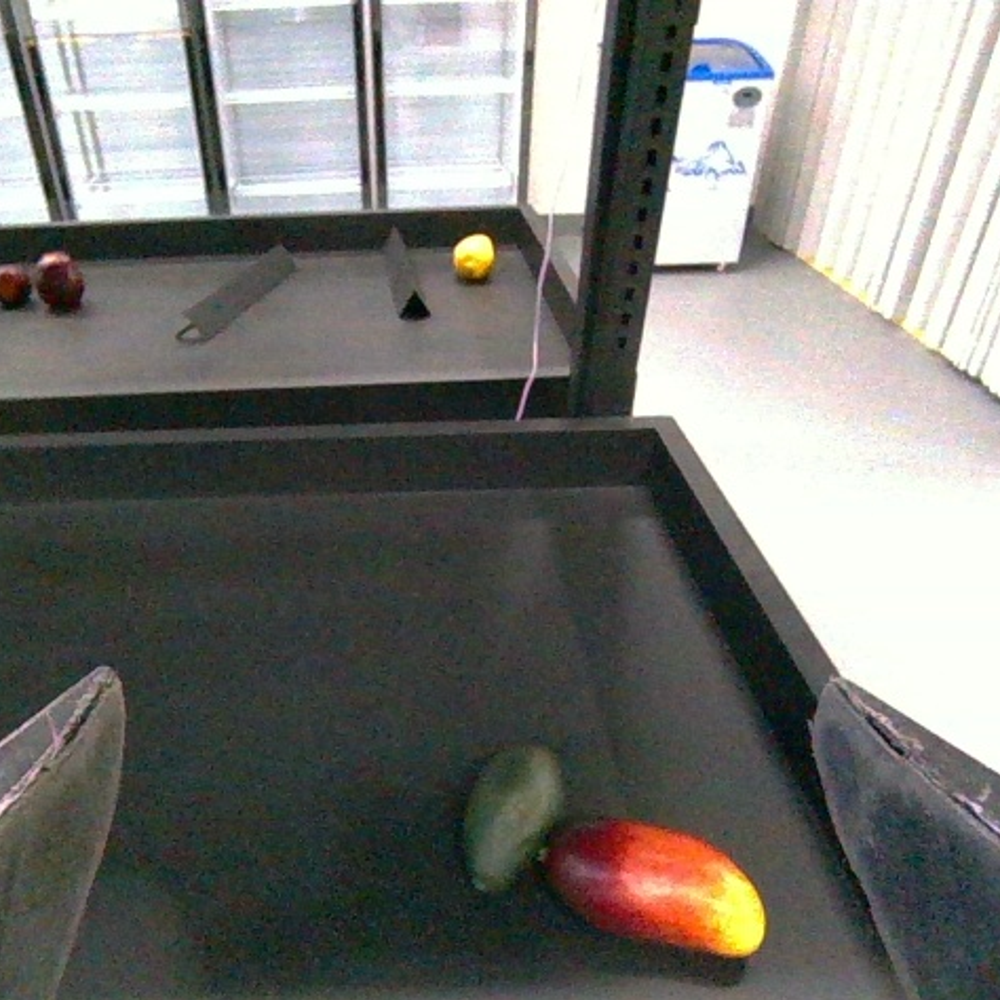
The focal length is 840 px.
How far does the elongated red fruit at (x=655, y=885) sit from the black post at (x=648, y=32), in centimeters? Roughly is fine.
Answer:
Best guess: 66 centimeters.
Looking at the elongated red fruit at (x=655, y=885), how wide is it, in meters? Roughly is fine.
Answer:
Around 0.06 meters across.
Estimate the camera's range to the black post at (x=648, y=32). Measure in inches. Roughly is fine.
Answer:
27 inches from the camera.
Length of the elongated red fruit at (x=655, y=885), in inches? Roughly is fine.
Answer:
About 5 inches, I think.
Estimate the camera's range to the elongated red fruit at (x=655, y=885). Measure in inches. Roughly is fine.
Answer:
Roughly 18 inches.
